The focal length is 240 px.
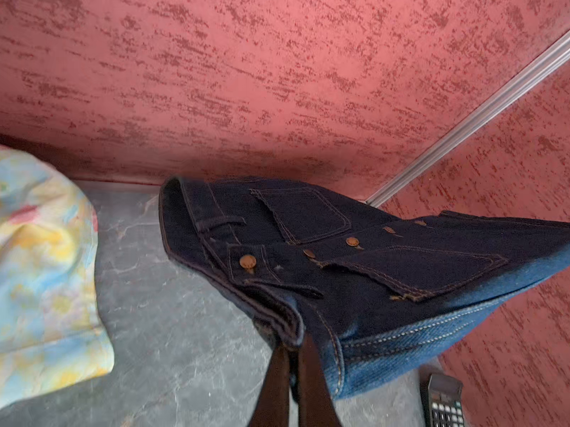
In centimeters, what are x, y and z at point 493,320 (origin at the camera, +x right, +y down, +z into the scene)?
(53.7, 25.7, 60.4)

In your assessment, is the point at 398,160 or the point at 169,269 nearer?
the point at 169,269

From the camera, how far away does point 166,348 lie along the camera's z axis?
1.256ft

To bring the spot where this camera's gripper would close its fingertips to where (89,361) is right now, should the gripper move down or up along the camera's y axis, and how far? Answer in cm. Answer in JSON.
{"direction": "down", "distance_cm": 12.0}

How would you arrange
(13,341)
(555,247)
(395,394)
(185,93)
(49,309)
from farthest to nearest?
(395,394)
(185,93)
(49,309)
(13,341)
(555,247)

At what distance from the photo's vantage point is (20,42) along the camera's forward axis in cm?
27.5

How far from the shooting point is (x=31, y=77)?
0.304 meters

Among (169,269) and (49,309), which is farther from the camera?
(169,269)

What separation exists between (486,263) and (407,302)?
3.92 inches

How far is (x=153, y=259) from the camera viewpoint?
0.436m

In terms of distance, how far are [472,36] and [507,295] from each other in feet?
1.512

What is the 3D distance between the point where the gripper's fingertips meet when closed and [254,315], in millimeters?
21

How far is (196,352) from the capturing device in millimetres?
398

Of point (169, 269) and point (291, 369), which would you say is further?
point (169, 269)

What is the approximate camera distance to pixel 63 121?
36.0 cm

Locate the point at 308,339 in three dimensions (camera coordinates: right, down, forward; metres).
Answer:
(0.009, 0.044, 0.090)

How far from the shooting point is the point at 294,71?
0.382 metres

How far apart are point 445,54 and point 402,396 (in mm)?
673

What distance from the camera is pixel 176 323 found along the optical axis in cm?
40.5

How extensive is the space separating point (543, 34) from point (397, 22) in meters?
0.371

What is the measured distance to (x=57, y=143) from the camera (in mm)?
387

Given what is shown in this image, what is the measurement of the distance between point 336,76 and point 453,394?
72.6 centimetres

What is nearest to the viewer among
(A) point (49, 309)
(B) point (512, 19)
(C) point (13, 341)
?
(C) point (13, 341)

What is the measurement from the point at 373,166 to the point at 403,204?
0.675ft

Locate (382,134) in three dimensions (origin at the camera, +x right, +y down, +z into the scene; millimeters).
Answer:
(240, -183, 585)

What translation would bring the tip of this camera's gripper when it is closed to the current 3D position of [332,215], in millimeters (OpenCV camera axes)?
(51, -49, 177)

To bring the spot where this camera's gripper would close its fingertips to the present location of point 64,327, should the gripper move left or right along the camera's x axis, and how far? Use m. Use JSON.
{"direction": "left", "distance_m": 0.275}
